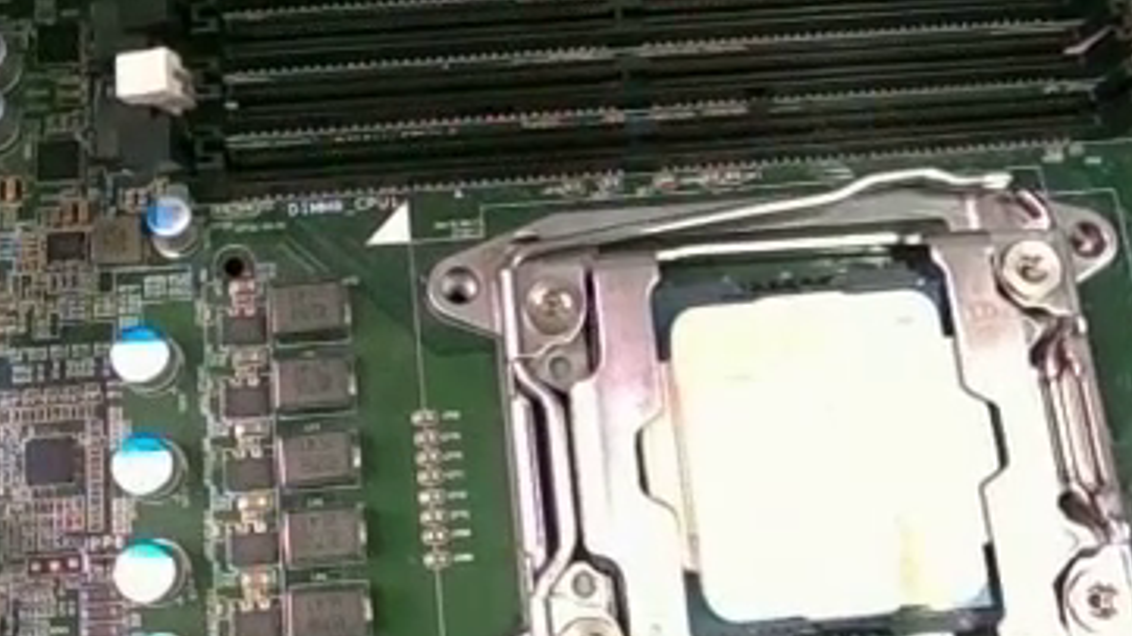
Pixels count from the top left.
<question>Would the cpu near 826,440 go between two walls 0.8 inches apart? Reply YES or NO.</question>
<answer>NO</answer>
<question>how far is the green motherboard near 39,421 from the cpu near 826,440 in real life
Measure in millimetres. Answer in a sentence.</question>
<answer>The distance of the cpu near 826,440 from the green motherboard near 39,421 is about 108 millimetres.</answer>
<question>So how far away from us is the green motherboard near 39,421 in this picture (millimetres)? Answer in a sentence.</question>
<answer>The green motherboard near 39,421 appears at a camera distance of 173 millimetres.</answer>
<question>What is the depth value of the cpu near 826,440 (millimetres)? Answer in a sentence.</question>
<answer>Relative to the camera, the cpu near 826,440 sits at a depth of 168 millimetres.</answer>
